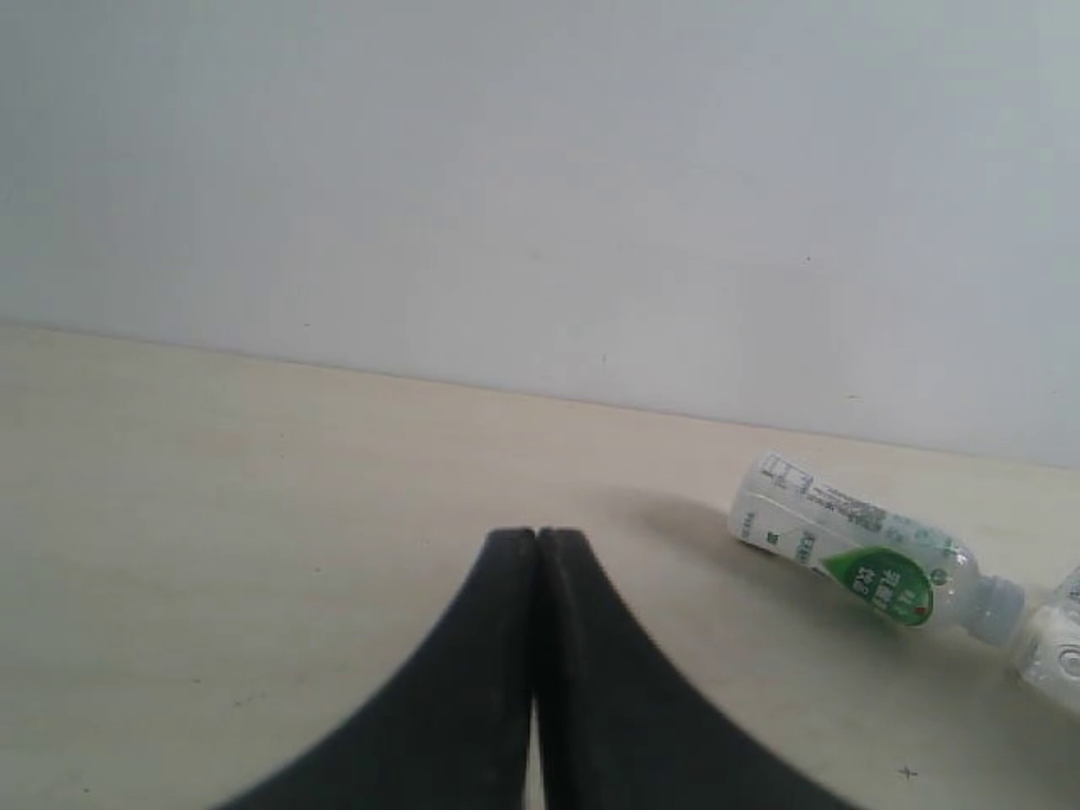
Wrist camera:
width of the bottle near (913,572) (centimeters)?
It measures about 5.7 cm.
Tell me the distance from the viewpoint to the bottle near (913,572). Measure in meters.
It's 0.508 m away.
